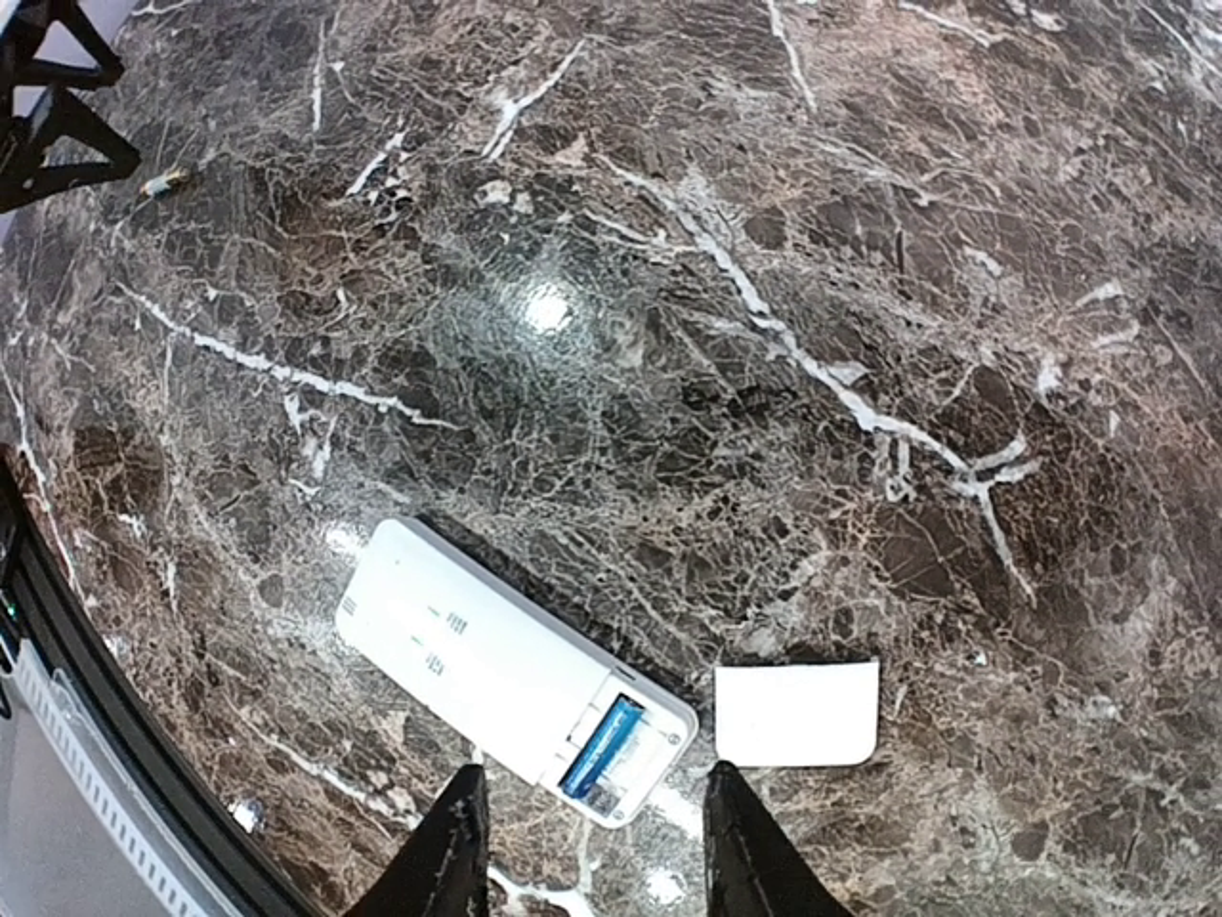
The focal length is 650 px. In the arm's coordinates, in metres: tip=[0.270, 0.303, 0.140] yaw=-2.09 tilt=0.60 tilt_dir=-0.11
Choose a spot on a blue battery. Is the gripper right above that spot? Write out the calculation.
Blue battery: pixel (608, 740)
Where the gripper would land: (694, 647)
Error right in the image ≈ -0.027 m
Error up in the image ≈ -0.031 m
Image right, in the arm's axes = (cos(yaw), sin(yaw)) = (cos(-2.09), sin(-2.09)) = (-0.496, -0.868)
Image up, in the arm's axes = (-sin(yaw), cos(yaw)) = (0.868, -0.496)
Move = error right × image right + error up × image up = -0.027 × (-0.496, -0.868) + (-0.031) × (0.868, -0.496) = (-0.014, 0.039) m
Target = tip + move = (0.270, 0.303) + (-0.014, 0.039) = (0.256, 0.342) m
Length of the move = √((-0.014)² + 0.039²) = 0.041 m
Lined up (within 0.02 m)? 0.041 ≥ 0.02, so no
